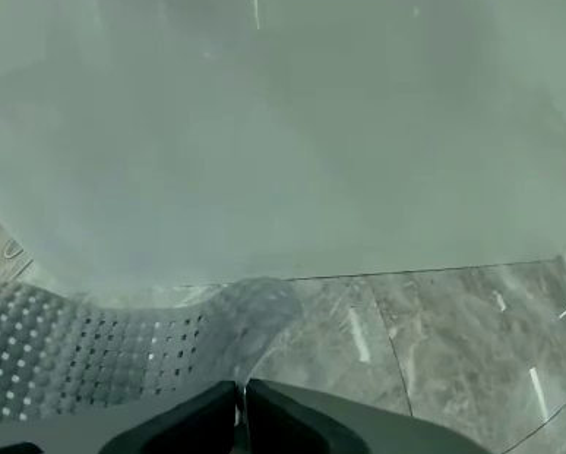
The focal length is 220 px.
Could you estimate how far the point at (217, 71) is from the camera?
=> About 168 millimeters from the camera.
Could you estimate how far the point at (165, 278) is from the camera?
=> About 340 millimeters from the camera.
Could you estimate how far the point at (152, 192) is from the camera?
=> About 243 millimeters from the camera.
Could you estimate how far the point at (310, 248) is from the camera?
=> About 334 millimeters from the camera.
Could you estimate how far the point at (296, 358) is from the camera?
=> About 268 millimeters from the camera.
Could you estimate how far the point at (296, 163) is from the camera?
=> About 240 millimeters from the camera.
